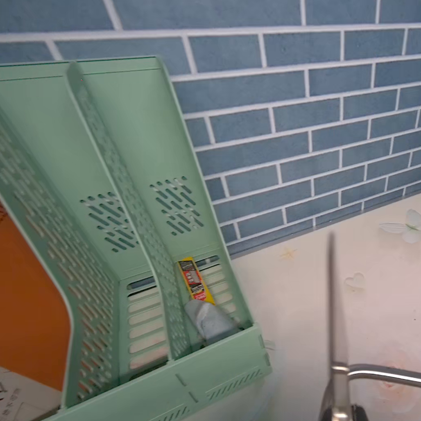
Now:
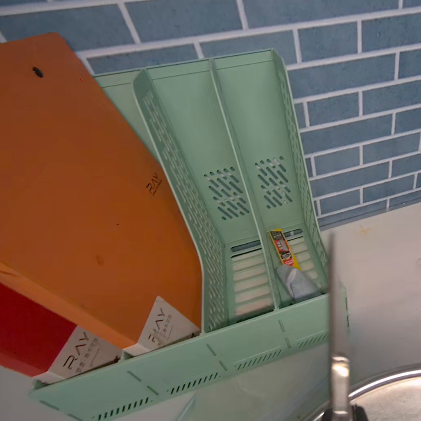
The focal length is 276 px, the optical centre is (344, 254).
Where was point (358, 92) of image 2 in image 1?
[268, 108]
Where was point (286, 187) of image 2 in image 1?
[194, 210]
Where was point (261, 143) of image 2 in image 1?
[155, 162]
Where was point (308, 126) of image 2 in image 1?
[213, 143]
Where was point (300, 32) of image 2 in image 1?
[192, 39]
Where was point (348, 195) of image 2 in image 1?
[270, 216]
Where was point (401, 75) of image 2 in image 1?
[312, 92]
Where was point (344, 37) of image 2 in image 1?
[245, 50]
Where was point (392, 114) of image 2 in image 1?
[308, 132]
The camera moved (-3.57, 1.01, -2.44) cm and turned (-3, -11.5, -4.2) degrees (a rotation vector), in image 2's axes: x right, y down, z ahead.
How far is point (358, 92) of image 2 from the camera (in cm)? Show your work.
Match in image 1: (268, 108)
Lens distortion: small, but non-square pixels can throw off triangulation
Depth by eye ~ 43.2 cm
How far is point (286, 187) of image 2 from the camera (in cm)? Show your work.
Match in image 1: (194, 210)
Lens distortion: small
Without the rotation = (194, 210) rotated by (3, 11.5, 4.2) degrees = (262, 191)
Disparity in x = 262 - 286 = -24 px
Pixels from centre = 262 - 344 = -82 px
Depth = (focal length * move right - pixels from centre * move ahead) / disparity = (276 * (-3.57) - (-82) * (-2.44)) / (-24) = (-985.32 - 200.08) / (-24) = -1185.4 / (-24) = 49.4 cm
